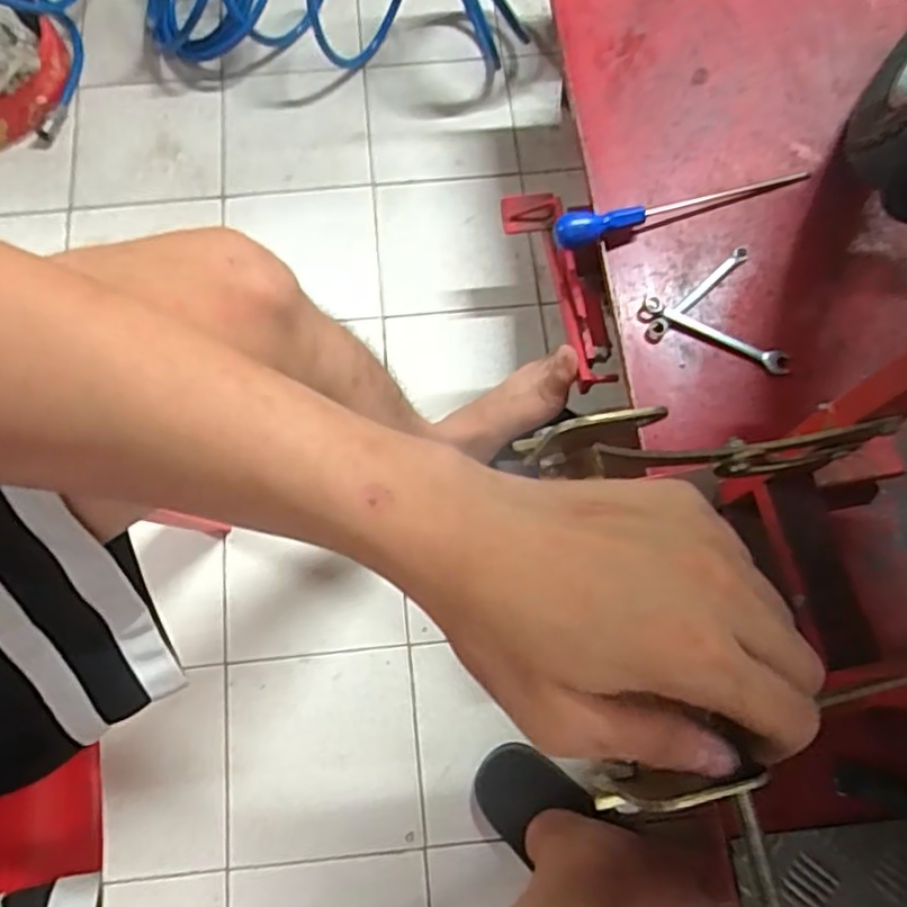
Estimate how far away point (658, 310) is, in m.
0.68
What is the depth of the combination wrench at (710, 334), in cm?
67.4
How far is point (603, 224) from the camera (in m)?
0.68
